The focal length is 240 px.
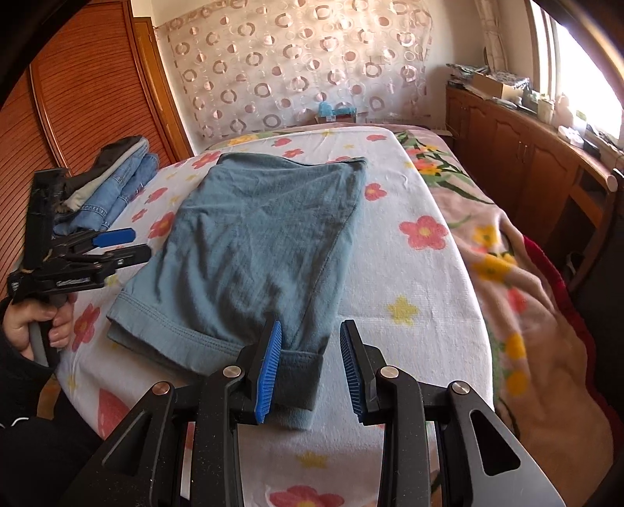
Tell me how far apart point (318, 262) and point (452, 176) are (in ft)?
2.69

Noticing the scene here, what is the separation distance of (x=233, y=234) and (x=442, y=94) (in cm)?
212.4

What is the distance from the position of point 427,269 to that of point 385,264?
34 millimetres

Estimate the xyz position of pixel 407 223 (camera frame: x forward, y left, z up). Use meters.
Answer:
(0.207, -0.088, 0.040)

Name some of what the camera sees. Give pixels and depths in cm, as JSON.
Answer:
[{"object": "flowered blanket", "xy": [518, 273], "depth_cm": 38.9}]

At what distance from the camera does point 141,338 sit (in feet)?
0.48

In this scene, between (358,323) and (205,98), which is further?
(205,98)

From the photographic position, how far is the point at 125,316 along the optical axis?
153 mm

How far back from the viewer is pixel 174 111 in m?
1.62

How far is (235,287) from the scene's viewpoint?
17.9 centimetres

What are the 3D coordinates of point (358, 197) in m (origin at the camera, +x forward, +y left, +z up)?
(0.232, -0.048, 0.070)

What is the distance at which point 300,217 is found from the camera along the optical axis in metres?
0.23

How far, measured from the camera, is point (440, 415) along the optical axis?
6.3 cm

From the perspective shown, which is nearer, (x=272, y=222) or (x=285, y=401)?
(x=285, y=401)

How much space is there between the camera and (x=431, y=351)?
0.422ft

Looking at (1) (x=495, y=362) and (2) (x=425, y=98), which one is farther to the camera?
(2) (x=425, y=98)

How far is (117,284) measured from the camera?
0.746 ft

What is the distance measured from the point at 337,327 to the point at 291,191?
164 mm
